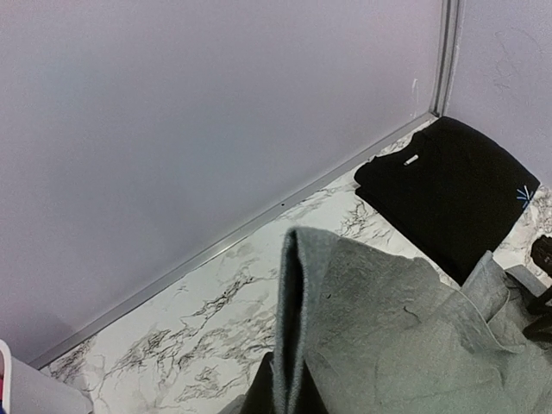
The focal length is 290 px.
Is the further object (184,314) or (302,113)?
(302,113)

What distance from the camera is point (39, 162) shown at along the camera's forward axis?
0.232 m

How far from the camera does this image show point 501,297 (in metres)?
0.300

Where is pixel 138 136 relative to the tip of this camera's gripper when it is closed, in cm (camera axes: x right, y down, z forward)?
(-16.1, -13.8, 19.9)

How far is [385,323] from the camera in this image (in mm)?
324

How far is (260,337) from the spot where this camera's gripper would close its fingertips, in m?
0.273

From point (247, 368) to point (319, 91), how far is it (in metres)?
0.389

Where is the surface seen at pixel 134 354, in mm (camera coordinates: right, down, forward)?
(-210, 203, 345)

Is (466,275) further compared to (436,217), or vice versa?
(436,217)

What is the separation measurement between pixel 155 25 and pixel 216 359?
0.388 meters

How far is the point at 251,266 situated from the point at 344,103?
11.62 inches

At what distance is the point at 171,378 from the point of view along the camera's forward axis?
1.049 feet

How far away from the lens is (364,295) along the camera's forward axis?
34.1 cm

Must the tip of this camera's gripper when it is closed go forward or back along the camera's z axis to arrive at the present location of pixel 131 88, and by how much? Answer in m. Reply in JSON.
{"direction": "forward", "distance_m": 0.162}

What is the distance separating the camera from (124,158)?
0.295 m

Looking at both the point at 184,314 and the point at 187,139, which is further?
the point at 184,314

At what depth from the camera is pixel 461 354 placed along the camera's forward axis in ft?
0.908

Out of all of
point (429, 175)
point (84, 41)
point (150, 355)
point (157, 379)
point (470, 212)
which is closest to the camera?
point (84, 41)

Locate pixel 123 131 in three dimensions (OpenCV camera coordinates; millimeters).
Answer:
(-172, -89, 278)

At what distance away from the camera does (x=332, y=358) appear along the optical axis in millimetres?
306

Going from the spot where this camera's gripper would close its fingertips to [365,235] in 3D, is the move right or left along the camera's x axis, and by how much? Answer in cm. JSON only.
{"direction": "right", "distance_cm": 12.2}

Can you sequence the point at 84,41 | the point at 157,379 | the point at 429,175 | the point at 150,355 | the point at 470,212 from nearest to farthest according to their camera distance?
the point at 84,41 < the point at 157,379 < the point at 150,355 < the point at 470,212 < the point at 429,175

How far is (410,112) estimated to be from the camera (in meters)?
0.569

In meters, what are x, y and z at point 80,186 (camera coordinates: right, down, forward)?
(-0.230, -0.030, 0.278)

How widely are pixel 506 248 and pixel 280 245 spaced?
353 millimetres

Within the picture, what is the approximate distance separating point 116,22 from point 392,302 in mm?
436

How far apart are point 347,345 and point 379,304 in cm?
6.5
